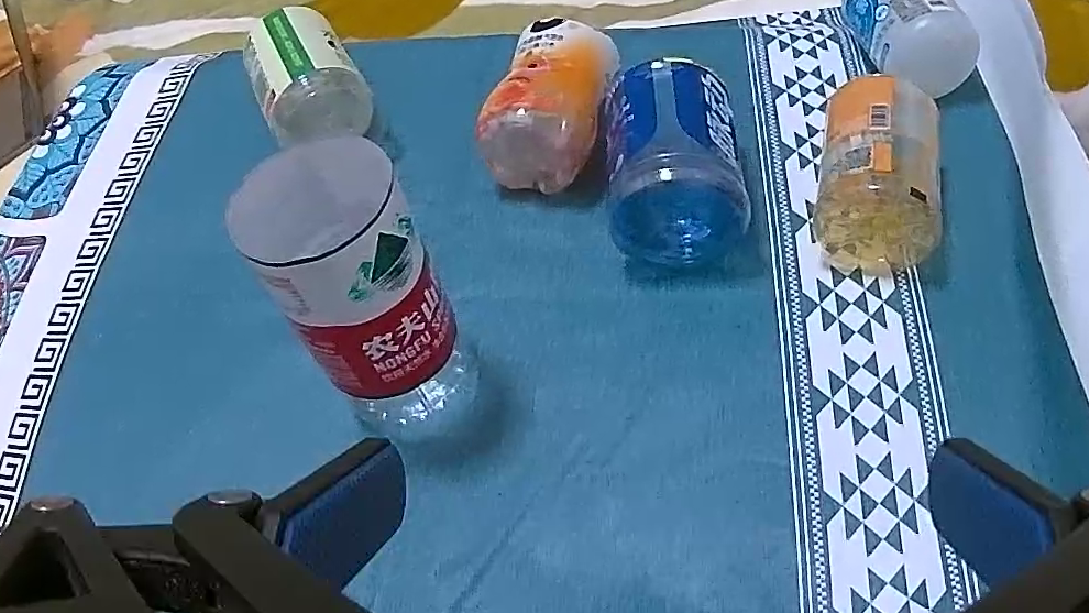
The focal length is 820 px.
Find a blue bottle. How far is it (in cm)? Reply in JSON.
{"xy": [675, 183], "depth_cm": 35.5}
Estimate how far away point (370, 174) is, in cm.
27.1
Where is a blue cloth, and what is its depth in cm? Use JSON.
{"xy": [607, 521], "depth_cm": 32.0}
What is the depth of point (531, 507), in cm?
32.5
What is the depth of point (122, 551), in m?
0.07
